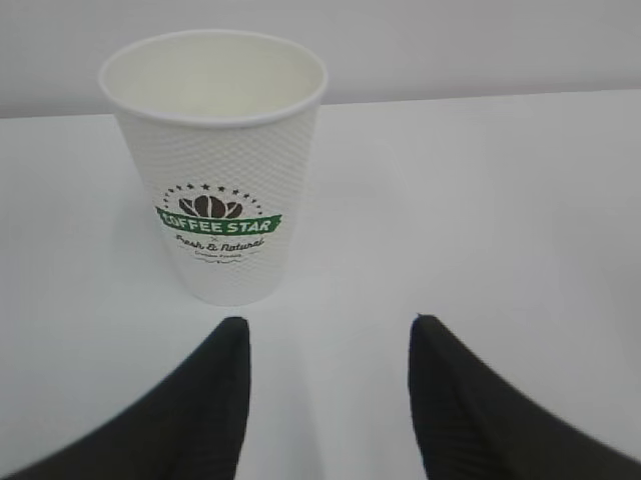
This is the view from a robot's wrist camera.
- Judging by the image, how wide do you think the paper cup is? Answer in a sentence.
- The width across the paper cup works out to 7.6 centimetres.
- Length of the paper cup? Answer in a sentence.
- From one end to the other, the paper cup is roughly 11.5 centimetres.
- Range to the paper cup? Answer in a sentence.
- The distance between the camera and the paper cup comes out to 18.6 centimetres.
